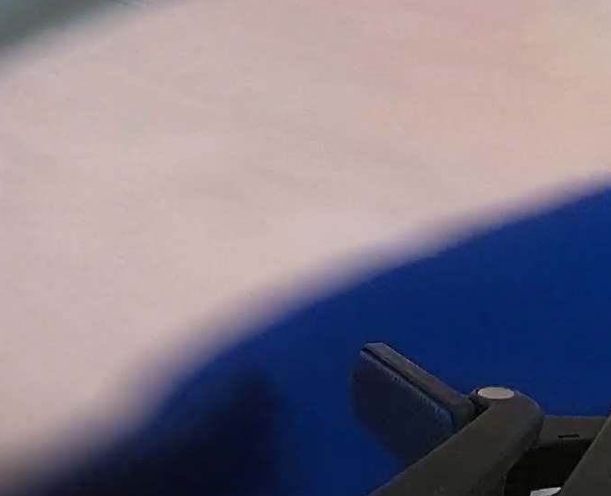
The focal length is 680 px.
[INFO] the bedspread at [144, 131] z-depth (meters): 0.238
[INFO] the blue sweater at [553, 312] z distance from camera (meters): 0.233
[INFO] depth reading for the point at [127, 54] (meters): 0.256
